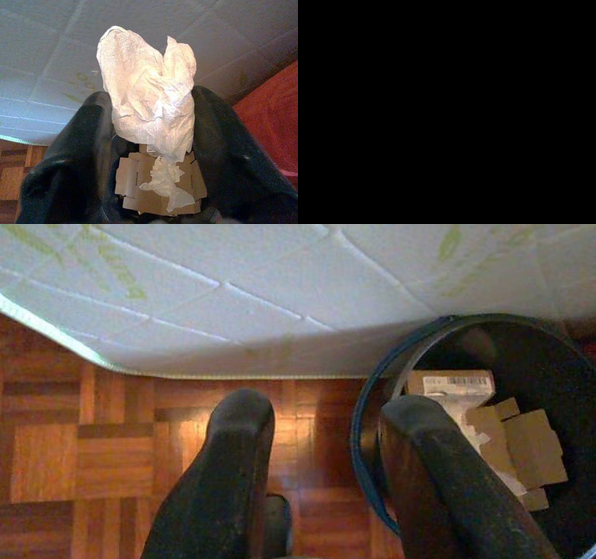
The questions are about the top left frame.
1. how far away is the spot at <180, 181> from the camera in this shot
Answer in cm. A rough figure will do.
The depth is 49 cm.
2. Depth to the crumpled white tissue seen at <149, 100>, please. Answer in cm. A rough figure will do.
8 cm, roughly.
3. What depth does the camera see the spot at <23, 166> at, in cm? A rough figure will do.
Around 75 cm.
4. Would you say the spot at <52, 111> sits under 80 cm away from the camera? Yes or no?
Yes
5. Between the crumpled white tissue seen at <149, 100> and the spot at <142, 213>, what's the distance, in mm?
roughly 464 mm
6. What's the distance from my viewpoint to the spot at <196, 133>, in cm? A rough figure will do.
Around 8 cm.
